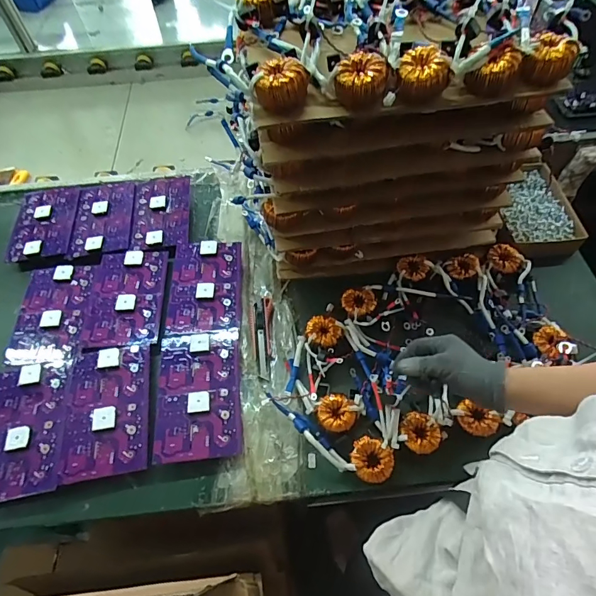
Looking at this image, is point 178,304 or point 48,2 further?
point 48,2

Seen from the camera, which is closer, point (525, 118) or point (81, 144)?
point (525, 118)

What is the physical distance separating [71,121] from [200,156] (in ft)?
1.42

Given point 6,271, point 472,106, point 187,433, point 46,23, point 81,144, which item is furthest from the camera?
point 46,23

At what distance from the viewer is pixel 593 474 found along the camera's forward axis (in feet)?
0.84

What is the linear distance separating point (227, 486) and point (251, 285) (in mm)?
346

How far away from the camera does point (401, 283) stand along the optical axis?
2.361 feet

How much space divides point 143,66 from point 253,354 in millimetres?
995

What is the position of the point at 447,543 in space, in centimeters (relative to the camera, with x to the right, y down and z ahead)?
(15.2, 24.8, 40.3)

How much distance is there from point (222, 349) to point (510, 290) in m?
0.52

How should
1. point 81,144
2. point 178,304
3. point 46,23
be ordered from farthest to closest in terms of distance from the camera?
point 46,23 → point 81,144 → point 178,304

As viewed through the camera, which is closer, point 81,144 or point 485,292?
point 485,292

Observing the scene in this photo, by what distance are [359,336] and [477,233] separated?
0.29 meters

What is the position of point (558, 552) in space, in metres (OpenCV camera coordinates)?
(0.150, 0.146, 0.229)

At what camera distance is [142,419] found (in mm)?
599

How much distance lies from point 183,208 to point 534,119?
62.0 centimetres

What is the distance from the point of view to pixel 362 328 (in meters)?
0.68

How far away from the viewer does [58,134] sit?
43.27 inches

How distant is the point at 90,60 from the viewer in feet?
3.85

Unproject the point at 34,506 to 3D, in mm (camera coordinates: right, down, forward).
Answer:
(-374, 296, 566)

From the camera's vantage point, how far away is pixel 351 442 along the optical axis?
57.2 centimetres

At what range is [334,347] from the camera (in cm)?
65.0

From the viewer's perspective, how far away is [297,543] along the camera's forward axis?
1119 millimetres
